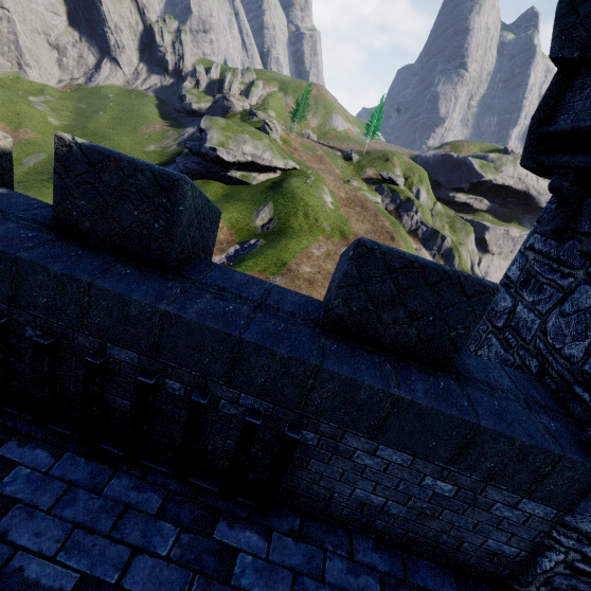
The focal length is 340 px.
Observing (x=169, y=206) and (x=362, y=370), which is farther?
(x=169, y=206)

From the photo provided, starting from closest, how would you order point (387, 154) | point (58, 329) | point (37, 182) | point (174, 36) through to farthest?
point (58, 329)
point (37, 182)
point (387, 154)
point (174, 36)

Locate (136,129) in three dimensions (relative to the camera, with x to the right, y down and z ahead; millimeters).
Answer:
(-30061, -31403, 62500)

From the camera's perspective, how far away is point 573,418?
3383 mm

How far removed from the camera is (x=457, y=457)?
2997 millimetres

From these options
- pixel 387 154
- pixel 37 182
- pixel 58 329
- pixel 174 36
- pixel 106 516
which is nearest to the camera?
pixel 106 516

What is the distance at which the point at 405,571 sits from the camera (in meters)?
3.34

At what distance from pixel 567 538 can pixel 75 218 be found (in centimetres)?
549

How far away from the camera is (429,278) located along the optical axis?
306 cm

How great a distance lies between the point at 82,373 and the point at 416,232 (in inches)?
2028

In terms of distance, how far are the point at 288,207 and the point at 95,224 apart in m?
35.6

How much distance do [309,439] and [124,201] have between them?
286 cm

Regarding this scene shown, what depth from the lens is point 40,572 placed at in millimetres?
2515

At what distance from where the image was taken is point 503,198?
67.8m

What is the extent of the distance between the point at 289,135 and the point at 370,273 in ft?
206

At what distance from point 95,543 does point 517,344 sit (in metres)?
5.11

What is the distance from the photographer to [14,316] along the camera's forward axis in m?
3.18

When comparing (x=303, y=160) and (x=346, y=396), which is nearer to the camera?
(x=346, y=396)

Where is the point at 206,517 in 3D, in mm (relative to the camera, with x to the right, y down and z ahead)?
(-828, 2040, 3201)

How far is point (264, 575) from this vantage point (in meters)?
2.93

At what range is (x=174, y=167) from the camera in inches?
1916

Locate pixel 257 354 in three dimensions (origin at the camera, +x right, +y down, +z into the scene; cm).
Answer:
(-32, 49, 291)

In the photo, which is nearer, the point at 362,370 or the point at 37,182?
the point at 362,370
